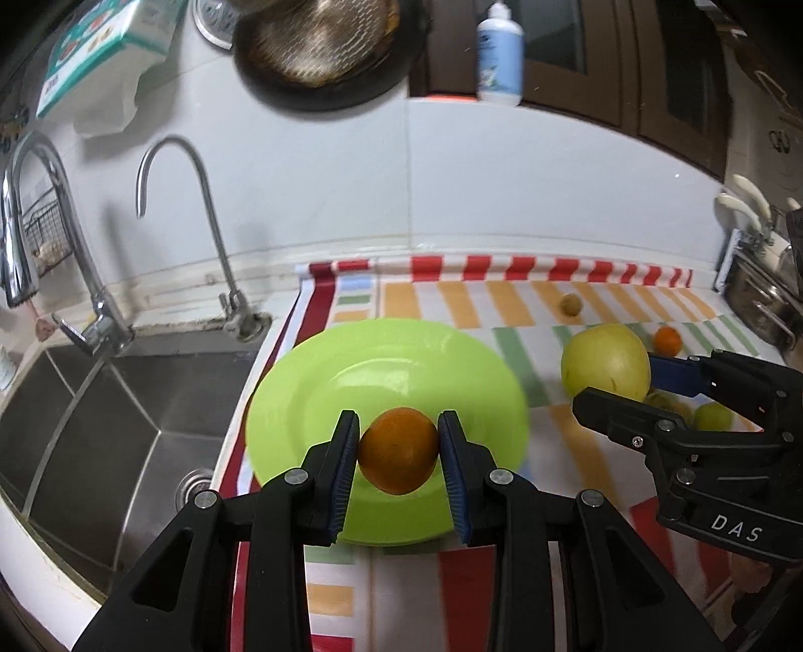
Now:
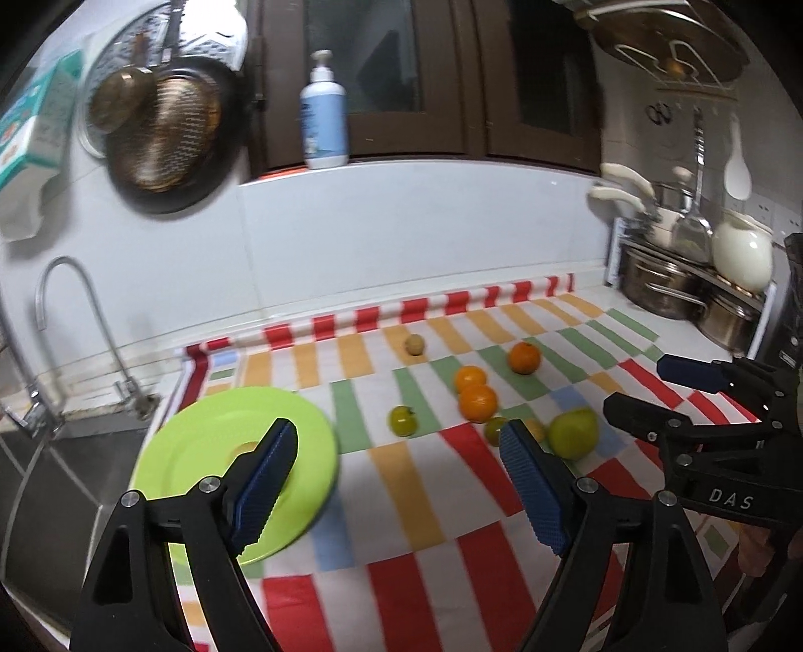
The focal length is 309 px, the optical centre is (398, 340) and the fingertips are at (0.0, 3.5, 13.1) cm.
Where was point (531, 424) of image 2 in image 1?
[681, 408]
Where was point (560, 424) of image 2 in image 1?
[706, 413]
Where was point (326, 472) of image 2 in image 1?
[518, 425]
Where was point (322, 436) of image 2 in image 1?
[506, 383]
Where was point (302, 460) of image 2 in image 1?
[488, 410]
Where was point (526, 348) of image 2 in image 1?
[672, 332]
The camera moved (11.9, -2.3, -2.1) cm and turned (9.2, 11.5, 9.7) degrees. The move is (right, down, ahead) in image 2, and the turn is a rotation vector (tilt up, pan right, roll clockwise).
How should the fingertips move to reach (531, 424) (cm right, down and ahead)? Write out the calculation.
In image 1: (681, 408)
Lens distortion: too large to triangulate
Estimated depth ≈ 25.8 cm
Right of the camera ≈ 12.3 cm
Down from the camera ≈ 7.6 cm
From the fingertips = (right, down, depth) - fingertips = (12.3, 7.6, 25.8) - (0.0, 3.5, 13.1) = (12.3, 4.1, 12.7) cm
Is that point where the fingertips would close? no
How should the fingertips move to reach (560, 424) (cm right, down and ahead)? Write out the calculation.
In image 1: (706, 413)
Lens distortion: too large to triangulate
Estimated depth ≈ 23.6 cm
Right of the camera ≈ 14.2 cm
Down from the camera ≈ 7.3 cm
From the fingertips = (right, down, depth) - fingertips = (14.2, 7.3, 23.6) - (0.0, 3.5, 13.1) = (14.2, 3.8, 10.5) cm
Is that point where the fingertips would close? no
